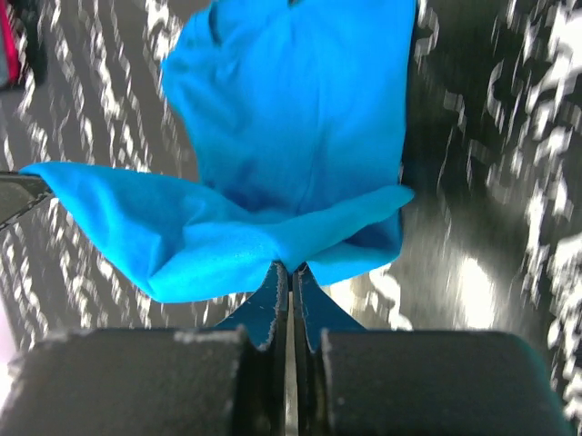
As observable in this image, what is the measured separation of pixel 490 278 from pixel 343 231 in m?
0.158

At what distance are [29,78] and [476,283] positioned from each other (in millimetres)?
597

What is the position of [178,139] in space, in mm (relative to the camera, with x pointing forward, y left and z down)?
(389, 127, -91)

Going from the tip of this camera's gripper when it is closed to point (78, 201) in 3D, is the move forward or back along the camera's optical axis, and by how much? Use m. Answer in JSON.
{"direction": "forward", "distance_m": 0.062}

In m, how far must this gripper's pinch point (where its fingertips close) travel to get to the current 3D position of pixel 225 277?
0.044

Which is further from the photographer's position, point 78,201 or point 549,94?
point 549,94

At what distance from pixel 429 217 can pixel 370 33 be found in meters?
0.153

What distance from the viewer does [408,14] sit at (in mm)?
262

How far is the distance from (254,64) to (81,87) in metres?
0.259

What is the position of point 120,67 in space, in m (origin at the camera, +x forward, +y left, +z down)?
(0.404, 0.199, -0.177)

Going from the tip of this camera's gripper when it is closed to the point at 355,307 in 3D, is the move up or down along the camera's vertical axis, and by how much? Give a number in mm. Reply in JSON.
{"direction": "down", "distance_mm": 62}

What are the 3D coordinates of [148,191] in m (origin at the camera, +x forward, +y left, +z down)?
(0.221, 0.091, -0.019)

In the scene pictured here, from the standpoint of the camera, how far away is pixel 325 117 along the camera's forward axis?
30.2 cm

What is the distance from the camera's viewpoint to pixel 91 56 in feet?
1.378

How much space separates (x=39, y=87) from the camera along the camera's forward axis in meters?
0.474

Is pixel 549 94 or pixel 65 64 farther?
pixel 65 64

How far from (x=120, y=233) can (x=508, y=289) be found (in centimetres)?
28.3

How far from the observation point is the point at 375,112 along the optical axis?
28.4 centimetres

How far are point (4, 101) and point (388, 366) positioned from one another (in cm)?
67.8

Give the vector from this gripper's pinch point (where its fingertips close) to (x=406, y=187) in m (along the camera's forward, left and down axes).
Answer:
(0.139, -0.092, -0.047)

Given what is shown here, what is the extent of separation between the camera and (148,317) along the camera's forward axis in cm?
47.9

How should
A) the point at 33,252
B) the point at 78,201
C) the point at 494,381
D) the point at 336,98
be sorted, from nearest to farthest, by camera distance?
the point at 494,381
the point at 78,201
the point at 336,98
the point at 33,252

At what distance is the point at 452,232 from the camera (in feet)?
0.942

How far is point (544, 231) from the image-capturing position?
0.259 meters

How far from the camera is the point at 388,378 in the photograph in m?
0.032

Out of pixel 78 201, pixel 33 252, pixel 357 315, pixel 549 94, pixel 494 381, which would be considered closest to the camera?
pixel 494 381
